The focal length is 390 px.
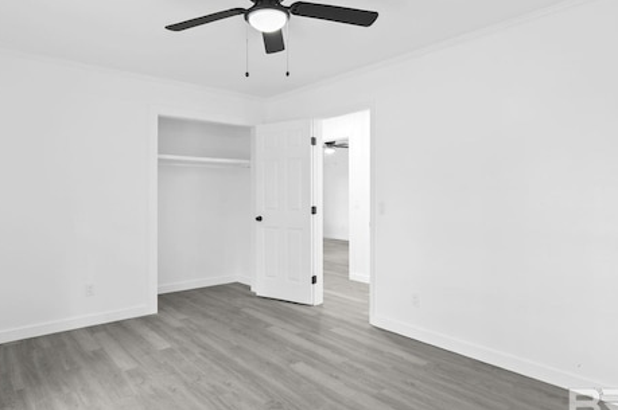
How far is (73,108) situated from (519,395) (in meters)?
4.47

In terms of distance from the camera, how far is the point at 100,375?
280cm

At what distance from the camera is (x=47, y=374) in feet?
9.19

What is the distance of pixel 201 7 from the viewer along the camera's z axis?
264 cm

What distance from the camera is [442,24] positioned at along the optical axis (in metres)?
3.09

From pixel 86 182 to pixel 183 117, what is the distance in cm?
133

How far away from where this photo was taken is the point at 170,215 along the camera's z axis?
517 centimetres

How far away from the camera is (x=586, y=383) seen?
278 cm

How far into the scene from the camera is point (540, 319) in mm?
2986

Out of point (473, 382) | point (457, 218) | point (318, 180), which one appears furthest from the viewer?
point (318, 180)

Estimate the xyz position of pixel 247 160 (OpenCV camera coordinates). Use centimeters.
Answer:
(-91, -65, 551)

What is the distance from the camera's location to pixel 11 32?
9.68 ft

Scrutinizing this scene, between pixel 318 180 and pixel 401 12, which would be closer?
pixel 401 12

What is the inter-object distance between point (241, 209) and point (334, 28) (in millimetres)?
3305

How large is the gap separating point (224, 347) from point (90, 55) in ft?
9.79

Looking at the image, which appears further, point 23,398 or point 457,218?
point 457,218

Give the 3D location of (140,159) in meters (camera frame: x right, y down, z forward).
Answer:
(-1.87, -0.51, 4.14)

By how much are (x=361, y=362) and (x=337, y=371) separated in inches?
10.9

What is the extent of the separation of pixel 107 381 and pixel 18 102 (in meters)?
2.62

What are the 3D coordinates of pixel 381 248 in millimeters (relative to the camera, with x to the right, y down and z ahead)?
(714, 427, 3966)

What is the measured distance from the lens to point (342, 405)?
2.53m

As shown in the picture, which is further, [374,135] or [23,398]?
[374,135]

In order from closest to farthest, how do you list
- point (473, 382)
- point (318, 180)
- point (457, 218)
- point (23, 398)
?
point (23, 398) < point (473, 382) < point (457, 218) < point (318, 180)
